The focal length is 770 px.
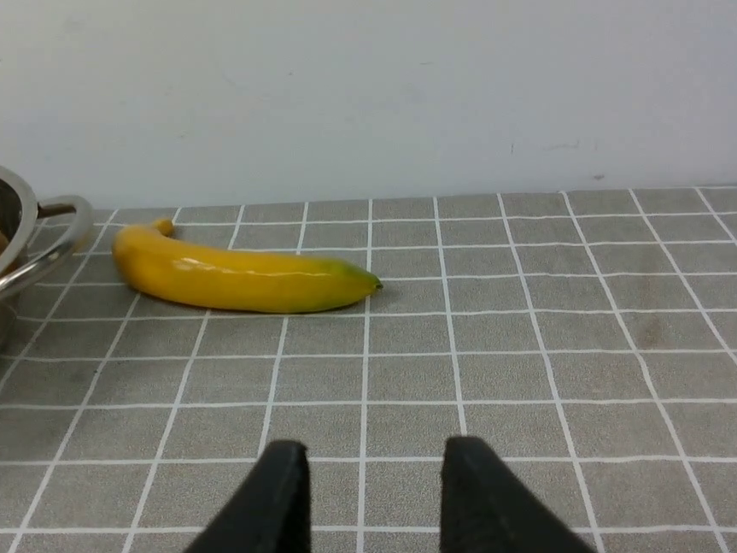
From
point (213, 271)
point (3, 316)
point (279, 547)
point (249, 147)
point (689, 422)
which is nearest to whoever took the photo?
point (279, 547)

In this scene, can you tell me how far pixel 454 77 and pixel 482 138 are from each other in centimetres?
5.1

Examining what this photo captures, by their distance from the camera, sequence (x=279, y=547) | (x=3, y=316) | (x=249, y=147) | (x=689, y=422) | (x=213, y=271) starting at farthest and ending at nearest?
(x=249, y=147) > (x=213, y=271) > (x=3, y=316) > (x=689, y=422) > (x=279, y=547)

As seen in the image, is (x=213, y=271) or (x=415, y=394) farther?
(x=213, y=271)

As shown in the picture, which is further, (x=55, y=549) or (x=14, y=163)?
(x=14, y=163)

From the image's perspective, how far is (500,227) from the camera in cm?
53.5

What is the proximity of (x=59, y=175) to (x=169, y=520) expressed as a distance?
35.2cm

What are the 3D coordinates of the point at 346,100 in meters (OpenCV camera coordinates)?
(-0.016, -0.125, 0.555)

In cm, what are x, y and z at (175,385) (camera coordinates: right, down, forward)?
(-10.2, 5.8, 40.6)

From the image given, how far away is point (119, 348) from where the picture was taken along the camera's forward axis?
0.438 metres

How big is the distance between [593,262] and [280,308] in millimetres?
197

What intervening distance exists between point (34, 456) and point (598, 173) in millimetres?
428

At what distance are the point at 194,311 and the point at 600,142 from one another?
31.6 cm

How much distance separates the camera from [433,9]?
20.46 inches

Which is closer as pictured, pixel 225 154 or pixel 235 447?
pixel 235 447

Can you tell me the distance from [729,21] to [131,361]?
1.435 feet

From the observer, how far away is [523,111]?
21.97 inches

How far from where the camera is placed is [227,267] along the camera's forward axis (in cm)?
45.0

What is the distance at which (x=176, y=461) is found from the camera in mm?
359

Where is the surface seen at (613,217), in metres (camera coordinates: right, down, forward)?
(0.168, -0.040, 0.538)

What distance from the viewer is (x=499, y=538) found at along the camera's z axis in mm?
85

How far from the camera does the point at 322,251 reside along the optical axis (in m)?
0.521

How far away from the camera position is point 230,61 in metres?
0.540
